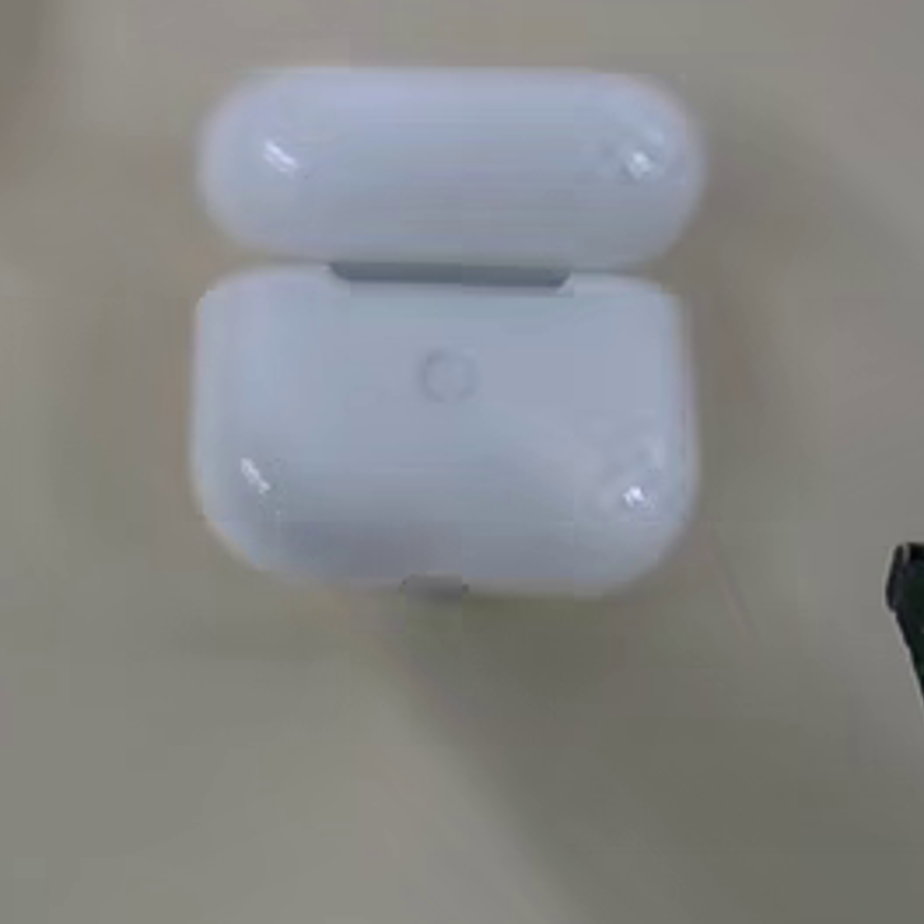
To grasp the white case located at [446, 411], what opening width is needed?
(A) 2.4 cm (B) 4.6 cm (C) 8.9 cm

(B)

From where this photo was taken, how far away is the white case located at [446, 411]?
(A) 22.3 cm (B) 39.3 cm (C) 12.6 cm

(C)

